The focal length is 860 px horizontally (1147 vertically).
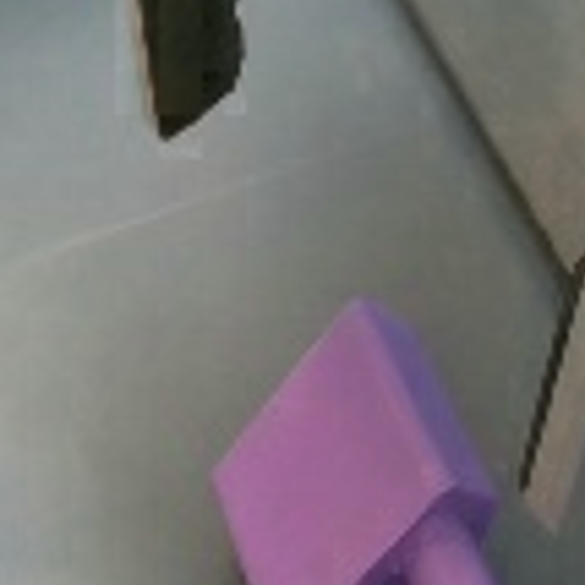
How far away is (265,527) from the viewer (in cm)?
19.4

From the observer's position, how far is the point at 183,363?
0.251m

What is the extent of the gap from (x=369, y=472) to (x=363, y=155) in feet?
0.445

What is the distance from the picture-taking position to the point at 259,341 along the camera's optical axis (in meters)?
0.257

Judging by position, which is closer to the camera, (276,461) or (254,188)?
(276,461)

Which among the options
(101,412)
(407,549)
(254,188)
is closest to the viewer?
(407,549)

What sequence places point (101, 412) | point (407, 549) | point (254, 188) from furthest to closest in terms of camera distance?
1. point (254, 188)
2. point (101, 412)
3. point (407, 549)

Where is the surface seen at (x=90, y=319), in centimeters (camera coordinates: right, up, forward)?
(-6.0, -0.7, 25.8)

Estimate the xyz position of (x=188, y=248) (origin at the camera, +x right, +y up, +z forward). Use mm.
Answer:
(-33, 10, 274)

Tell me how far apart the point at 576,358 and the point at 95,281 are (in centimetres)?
18.2

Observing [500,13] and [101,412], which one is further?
[500,13]

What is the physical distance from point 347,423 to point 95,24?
191mm

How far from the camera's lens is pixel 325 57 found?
1.068 feet

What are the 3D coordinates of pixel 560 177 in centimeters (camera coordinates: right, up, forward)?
(8.6, 2.7, 27.4)

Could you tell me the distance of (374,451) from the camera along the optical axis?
18.0 centimetres

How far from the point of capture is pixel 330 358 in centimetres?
19.1

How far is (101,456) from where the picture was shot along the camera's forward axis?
23.4 cm

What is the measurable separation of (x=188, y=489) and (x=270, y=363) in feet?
0.130

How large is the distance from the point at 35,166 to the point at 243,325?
85mm

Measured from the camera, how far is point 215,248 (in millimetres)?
275

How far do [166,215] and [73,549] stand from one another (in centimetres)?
9.3

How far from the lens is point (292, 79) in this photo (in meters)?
0.318
